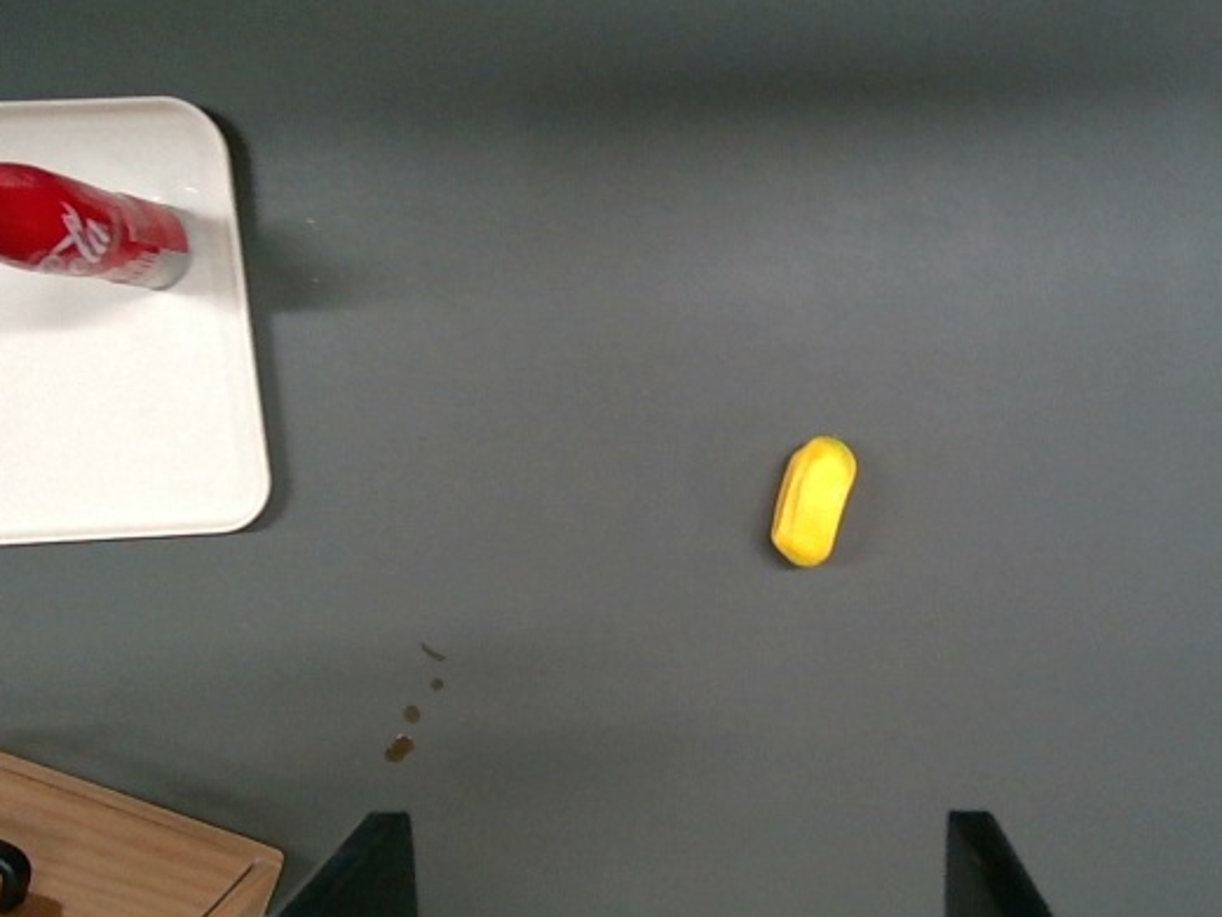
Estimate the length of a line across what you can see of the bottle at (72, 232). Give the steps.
True span ~ 4.8 cm
Opposite edges: (62, 273), (84, 184)
Span in the image = sqrt((84 - 62)**2 + (273 - 184)**2) = 92 px
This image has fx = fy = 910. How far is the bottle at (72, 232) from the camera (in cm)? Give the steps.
Depth = focal length * true span / span in the image = 910 * 4.8 / 92 = 47.5 cm
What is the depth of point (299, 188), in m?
0.563
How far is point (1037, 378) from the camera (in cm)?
60.7
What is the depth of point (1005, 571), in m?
0.627
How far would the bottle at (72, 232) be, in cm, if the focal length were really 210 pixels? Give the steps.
Depth = focal length * true span / span in the image = 210 * 4.8 / 92 = 11.0 cm
